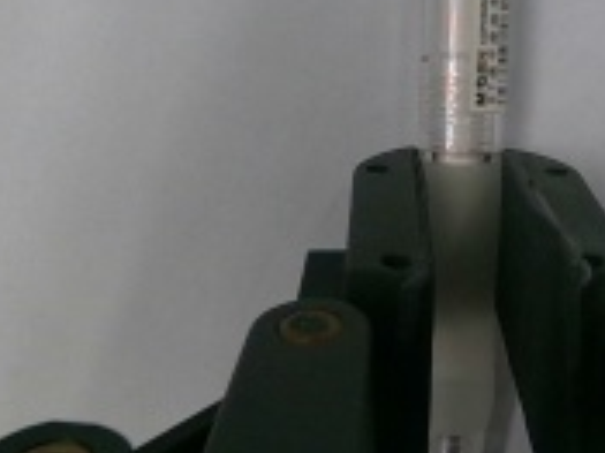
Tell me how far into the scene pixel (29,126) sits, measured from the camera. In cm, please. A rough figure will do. 14 centimeters
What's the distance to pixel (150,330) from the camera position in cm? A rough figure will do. 14 centimeters
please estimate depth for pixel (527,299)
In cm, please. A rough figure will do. 8 centimeters
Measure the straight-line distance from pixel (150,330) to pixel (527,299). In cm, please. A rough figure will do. 7 centimeters
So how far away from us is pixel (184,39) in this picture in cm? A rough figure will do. 12 centimeters
